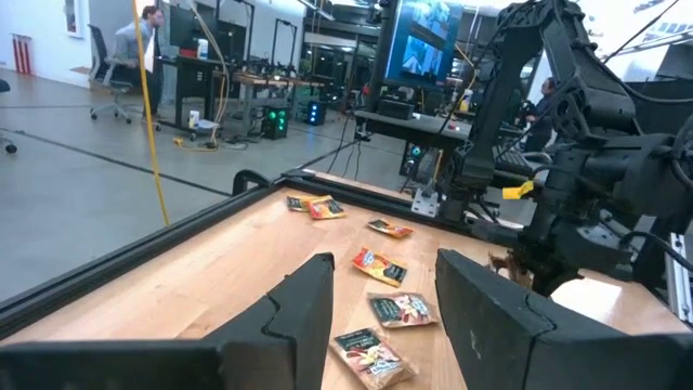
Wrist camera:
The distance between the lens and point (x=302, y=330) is 6.6cm.
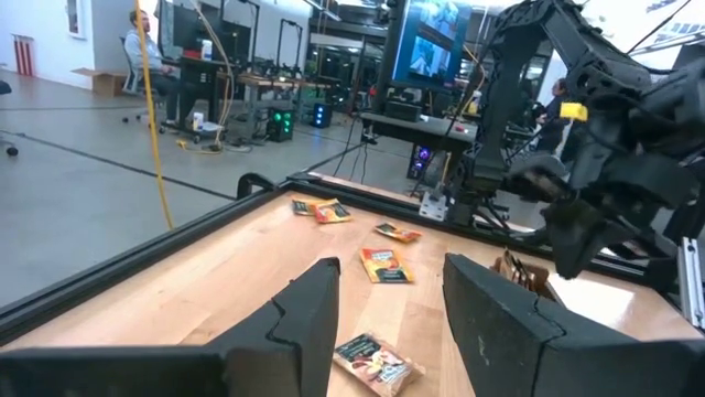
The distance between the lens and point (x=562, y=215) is 37.3cm.
